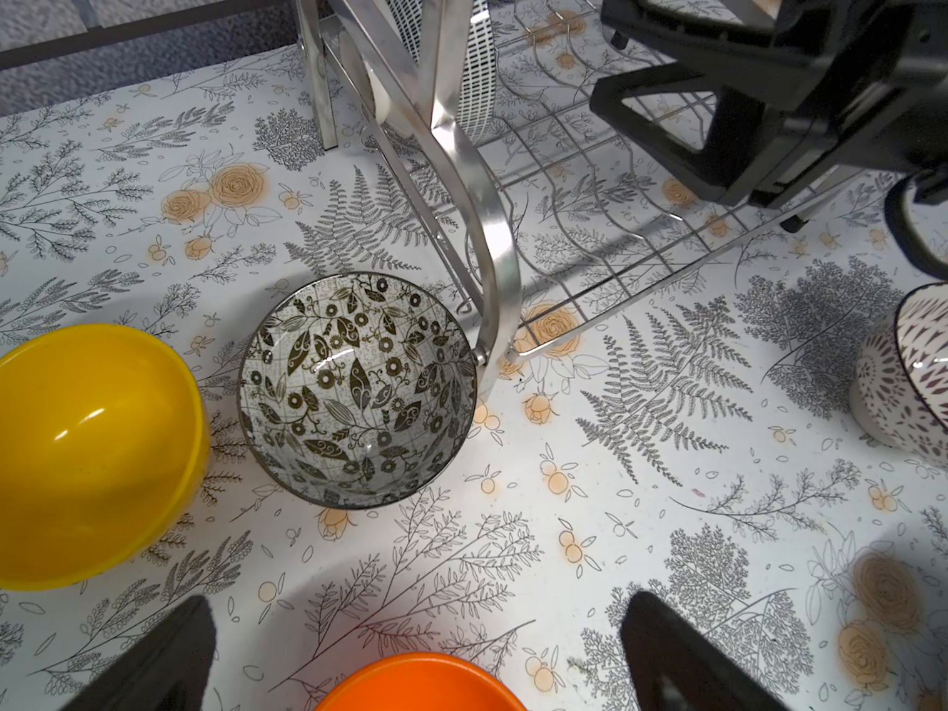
What translation of the gripper, in its own frame, lands the fingertips on the orange bowl near [418, 702]? Give it in cm. Format: JSON Use signs: + is right and down and forward.
Answer: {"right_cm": 0.2, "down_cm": 12.0, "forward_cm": 4.4}
How far must the jaws travel forward to reach the level of the yellow bowl near [67, 455]? Give it in cm. Format: JSON
Answer: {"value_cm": 11.8}
What left-right shift would put the TCP in line with the dark floral bowl near [356, 390]? Give it in cm. Format: JSON Count right as positive.
Answer: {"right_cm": -3.5}
What's the depth of the dark floral bowl near [356, 390] in this frame? Give it in cm. Format: JSON
Answer: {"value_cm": 25.9}
What's the sideways correction so the jaws line up with the yellow bowl near [67, 455]? Give it in cm. Format: JSON Positive means right.
Answer: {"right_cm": -18.3}
